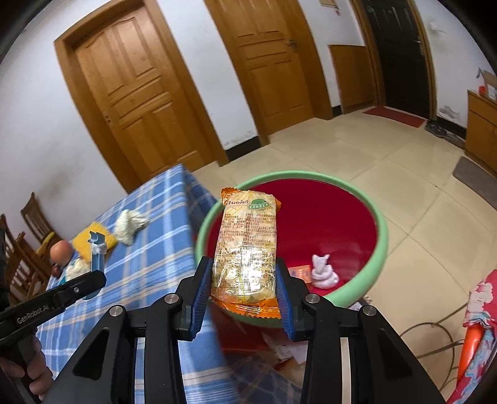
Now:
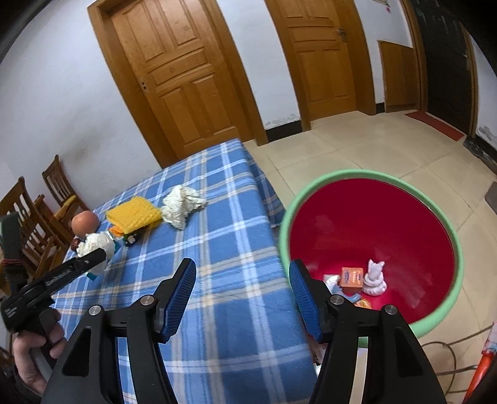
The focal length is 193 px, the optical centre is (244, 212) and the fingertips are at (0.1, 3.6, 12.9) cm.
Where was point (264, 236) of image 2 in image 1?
[184, 240]
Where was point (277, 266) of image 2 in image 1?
[190, 261]
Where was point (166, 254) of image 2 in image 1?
[118, 266]
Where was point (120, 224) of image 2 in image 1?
[80, 247]
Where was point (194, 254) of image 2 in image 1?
[136, 262]
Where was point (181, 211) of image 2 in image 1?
[127, 229]
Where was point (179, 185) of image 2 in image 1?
[127, 210]
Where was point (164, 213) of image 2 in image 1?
[116, 233]
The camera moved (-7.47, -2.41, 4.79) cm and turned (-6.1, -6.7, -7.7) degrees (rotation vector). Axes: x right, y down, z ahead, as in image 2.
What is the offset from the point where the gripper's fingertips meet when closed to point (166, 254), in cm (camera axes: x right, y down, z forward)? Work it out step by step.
Same point in image 1: (118, 266)
Lens distortion: too large to triangulate
Depth ~ 23.4 cm
Right of the camera ~ -10.3 cm
Down from the camera ~ 5.5 cm
From the fingertips = (right, down, depth) - fingertips = (-10.3, 5.5, 23.4) - (0.1, 3.6, 12.9) = (-10.4, 1.9, 10.5) cm
Is that point where the fingertips would close? no
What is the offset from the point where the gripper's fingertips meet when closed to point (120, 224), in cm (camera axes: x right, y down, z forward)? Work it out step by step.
Same point in image 1: (80, 247)
Lens distortion: too large to triangulate
Depth ~ 24.0 cm
Right of the camera ~ -18.2 cm
Down from the camera ~ 1.8 cm
From the fingertips = (right, down, depth) - fingertips = (-18.2, 1.8, 24.0) - (0.1, 3.6, 12.9) = (-18.3, -1.8, 11.1) cm
Is that point where the fingertips would close? no
